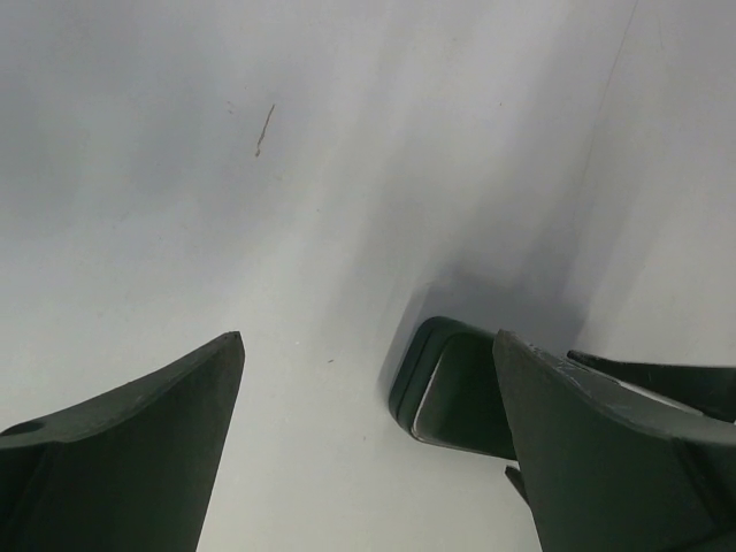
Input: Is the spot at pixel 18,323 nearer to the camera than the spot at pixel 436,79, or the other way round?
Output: The spot at pixel 18,323
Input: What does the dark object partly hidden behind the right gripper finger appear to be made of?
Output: It appears to be hard plastic
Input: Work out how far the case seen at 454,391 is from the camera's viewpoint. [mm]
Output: Approximately 246 mm
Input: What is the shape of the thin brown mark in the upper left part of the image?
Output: A thin, slightly curved line
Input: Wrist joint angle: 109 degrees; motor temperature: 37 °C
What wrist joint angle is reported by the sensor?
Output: 109 degrees
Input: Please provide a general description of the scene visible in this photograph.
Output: Two dark gripper fingers extend into the view from the lower left and lower right, above a plain, pale surface. A dark object with rounded corners lies partly hidden behind the right finger and casts a soft shadow. A few small specks and a thin brown mark are also visible on the surface.
